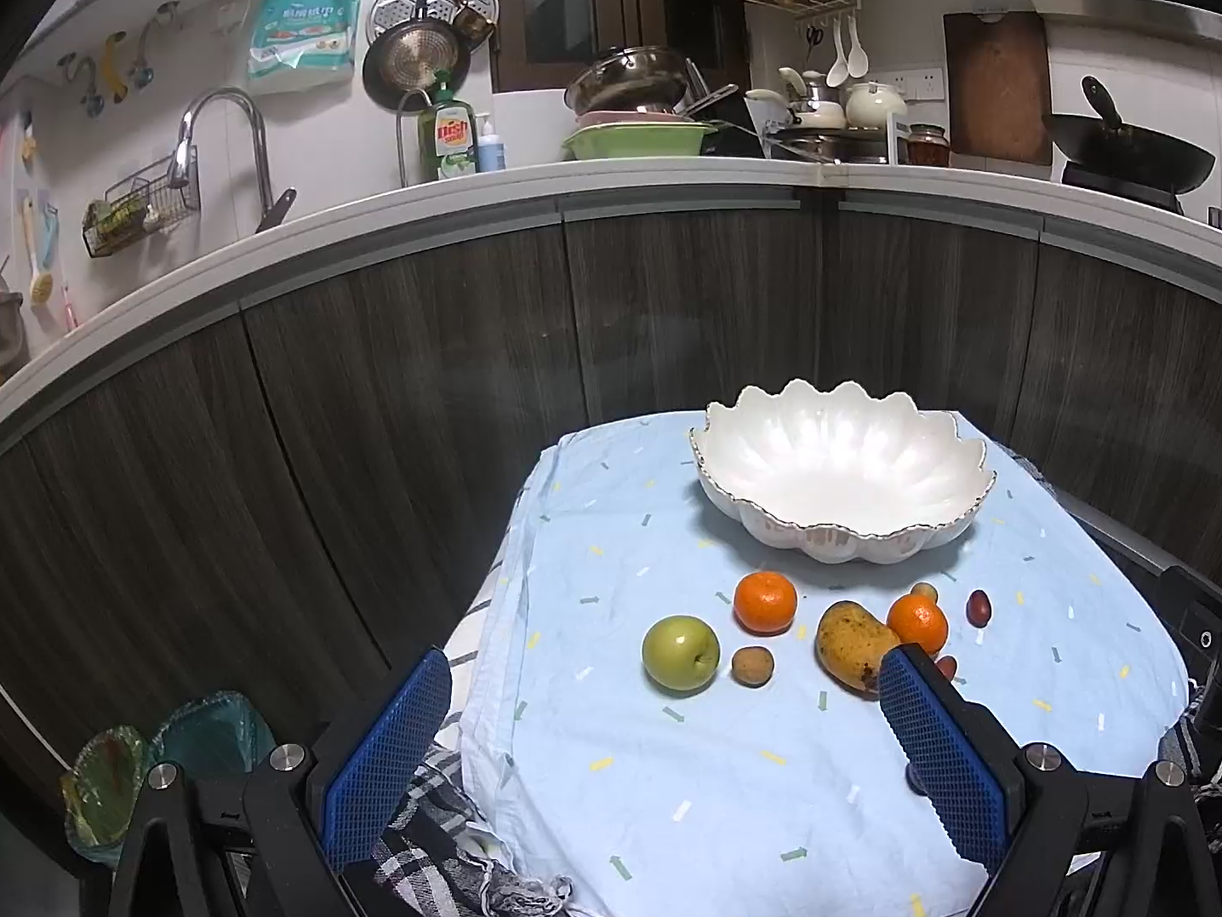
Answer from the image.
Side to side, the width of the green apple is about 47 mm.
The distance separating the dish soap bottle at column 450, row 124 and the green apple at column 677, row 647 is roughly 1003 mm.
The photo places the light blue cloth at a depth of 246 mm.
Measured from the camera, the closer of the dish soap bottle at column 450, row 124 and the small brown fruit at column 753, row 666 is the small brown fruit.
